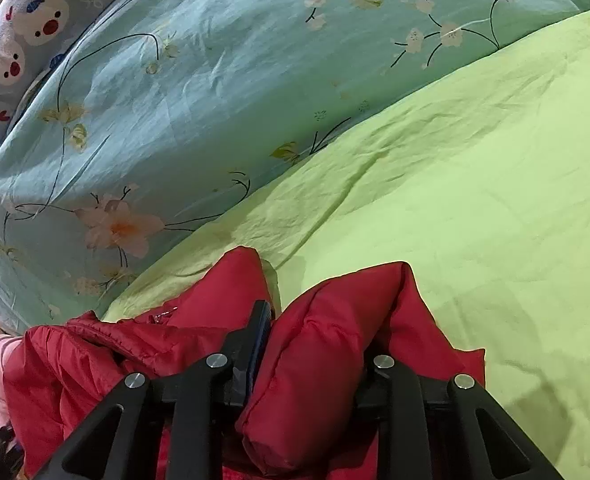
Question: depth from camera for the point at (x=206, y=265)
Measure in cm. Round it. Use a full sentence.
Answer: In this image, the depth of the point at (x=206, y=265) is roughly 29 centimeters.

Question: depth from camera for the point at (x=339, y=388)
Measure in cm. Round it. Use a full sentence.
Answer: In this image, the depth of the point at (x=339, y=388) is roughly 7 centimeters.

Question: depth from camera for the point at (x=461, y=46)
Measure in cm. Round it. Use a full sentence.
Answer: In this image, the depth of the point at (x=461, y=46) is roughly 17 centimeters.

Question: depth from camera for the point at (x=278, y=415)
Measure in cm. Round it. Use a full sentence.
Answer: In this image, the depth of the point at (x=278, y=415) is roughly 6 centimeters.

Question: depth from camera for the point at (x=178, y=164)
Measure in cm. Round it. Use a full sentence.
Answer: In this image, the depth of the point at (x=178, y=164) is roughly 22 centimeters.

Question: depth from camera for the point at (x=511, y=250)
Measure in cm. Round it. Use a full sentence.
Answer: In this image, the depth of the point at (x=511, y=250) is roughly 13 centimeters.

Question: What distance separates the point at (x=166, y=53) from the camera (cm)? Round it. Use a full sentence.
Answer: The depth at the point at (x=166, y=53) is 17 centimeters.

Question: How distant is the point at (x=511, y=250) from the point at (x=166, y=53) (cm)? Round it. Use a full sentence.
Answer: The distance of the point at (x=166, y=53) from the point at (x=511, y=250) is about 29 centimeters.

